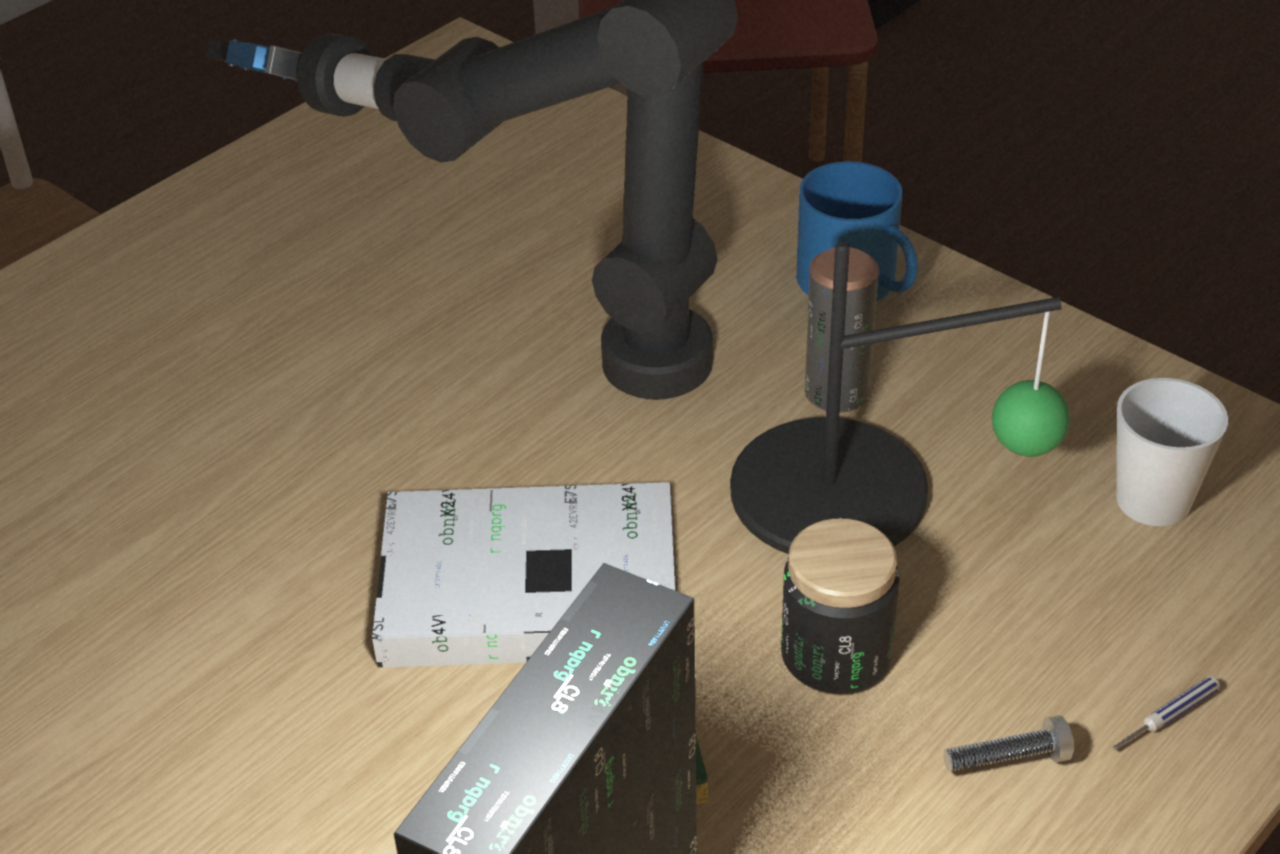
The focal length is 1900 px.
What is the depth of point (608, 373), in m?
1.564
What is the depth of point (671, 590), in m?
0.989
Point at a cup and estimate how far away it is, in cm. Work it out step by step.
Pixel: (1161, 470)
Edge pixels: (1170, 524), (1173, 379)
Size in the image = √((1173 - 1170)² + (524 - 379)²) = 145 px
Physical size ≈ 10.9 cm
Depth = focal length · physical size / size in the image = 1900 · 10.9 / 145 = 142.8 cm
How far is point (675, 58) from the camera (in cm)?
132.2
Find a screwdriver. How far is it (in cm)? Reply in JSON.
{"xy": [1175, 708], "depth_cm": 129.3}
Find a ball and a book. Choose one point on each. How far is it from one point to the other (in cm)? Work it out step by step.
Ball: at (1030, 418), depth ≈ 137.5 cm
Book: at (506, 565), depth ≈ 138.0 cm
Difference across the image ≈ 39.5 cm
Depth difference = 138.0 - 137.5 = 0.5 cm
Straight-line distance = √(difference across the image² + depth difference²) = √(39.5² + 0.5²) = 39.5 cm
